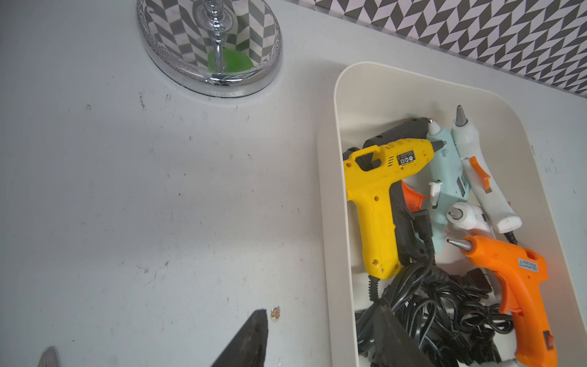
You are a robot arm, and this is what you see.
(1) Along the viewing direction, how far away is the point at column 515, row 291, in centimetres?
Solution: 20.2 centimetres
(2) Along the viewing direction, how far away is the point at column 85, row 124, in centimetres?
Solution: 19.0 centimetres
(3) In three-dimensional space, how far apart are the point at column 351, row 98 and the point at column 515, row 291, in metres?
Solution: 0.251 metres
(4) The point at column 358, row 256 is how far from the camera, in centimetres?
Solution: 23.0 centimetres
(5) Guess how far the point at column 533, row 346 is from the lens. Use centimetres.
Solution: 19.5 centimetres
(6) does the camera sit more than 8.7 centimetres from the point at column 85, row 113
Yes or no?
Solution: yes
